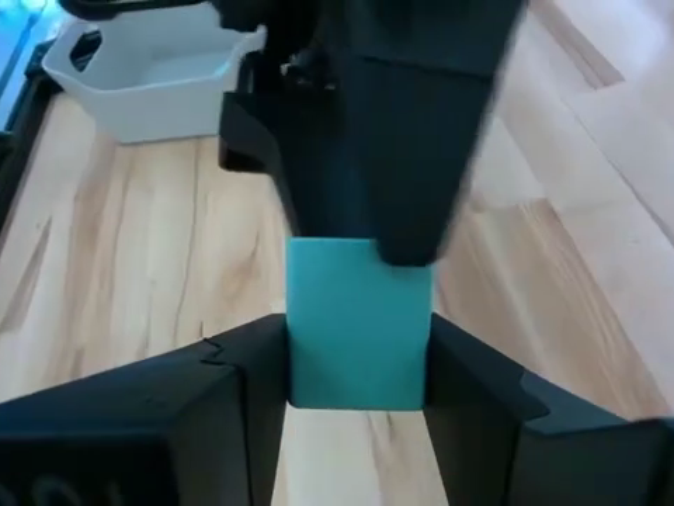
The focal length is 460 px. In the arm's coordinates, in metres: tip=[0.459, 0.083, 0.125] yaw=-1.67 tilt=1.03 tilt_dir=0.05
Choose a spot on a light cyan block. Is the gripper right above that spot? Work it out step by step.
Light cyan block: pixel (360, 331)
Spot straight below the gripper: (348, 336)
Offset right in the picture ≈ 0.005 m
Offset up in the picture ≈ -0.007 m
Picture right, in the arm's axes = (cos(yaw), sin(yaw)) = (cos(-1.67), sin(-1.67)) = (-0.099, -0.995)
Picture up, in the arm's axes = (-sin(yaw), cos(yaw)) = (0.995, -0.099)
Move = offset right · picture right + offset up · picture up = 0.005 · (-0.099, -0.995) + (-0.007) · (0.995, -0.099) = (-0.007, -0.004) m
Target = tip + move = (0.459, 0.083) + (-0.007, -0.004) = (0.452, 0.079) m
Length of the move = √((-0.007)² + (-0.004)²) = 0.008 m
Lined up (within 0.02 m)? 0.008 < 0.02, so yes
